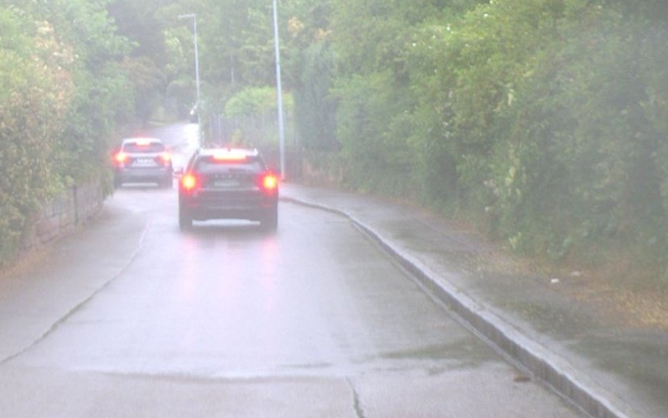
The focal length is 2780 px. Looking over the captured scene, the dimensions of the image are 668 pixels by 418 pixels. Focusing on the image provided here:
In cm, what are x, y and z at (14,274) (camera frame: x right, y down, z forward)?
(-344, 70, 2994)

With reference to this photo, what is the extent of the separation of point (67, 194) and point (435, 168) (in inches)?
767

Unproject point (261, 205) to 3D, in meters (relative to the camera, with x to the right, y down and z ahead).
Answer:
(-1.26, -0.06, 48.56)

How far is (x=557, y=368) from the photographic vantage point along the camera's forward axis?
61.7ft

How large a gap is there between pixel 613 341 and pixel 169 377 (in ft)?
10.4

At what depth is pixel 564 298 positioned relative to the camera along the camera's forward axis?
23975mm

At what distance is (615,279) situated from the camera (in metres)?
25.8

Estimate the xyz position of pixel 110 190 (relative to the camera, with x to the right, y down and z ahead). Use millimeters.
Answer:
(-4085, -337, 51036)

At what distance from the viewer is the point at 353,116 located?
71792mm

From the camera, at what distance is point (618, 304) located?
23205 mm

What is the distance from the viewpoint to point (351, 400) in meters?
16.3

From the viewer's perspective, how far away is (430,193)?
180 ft

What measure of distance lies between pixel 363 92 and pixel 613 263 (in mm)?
36728

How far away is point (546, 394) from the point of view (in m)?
16.8

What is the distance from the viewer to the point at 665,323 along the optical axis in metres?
20.2
